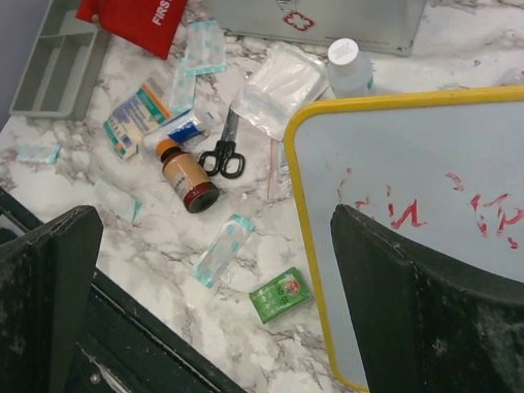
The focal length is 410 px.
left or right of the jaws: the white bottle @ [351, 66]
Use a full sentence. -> With respect to the fingers, the white bottle @ [351, 66] is located on the right.
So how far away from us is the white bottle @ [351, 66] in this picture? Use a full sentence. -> Looking through the camera, the white bottle @ [351, 66] is about 38.0 cm away.
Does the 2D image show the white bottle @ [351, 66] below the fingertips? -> No.
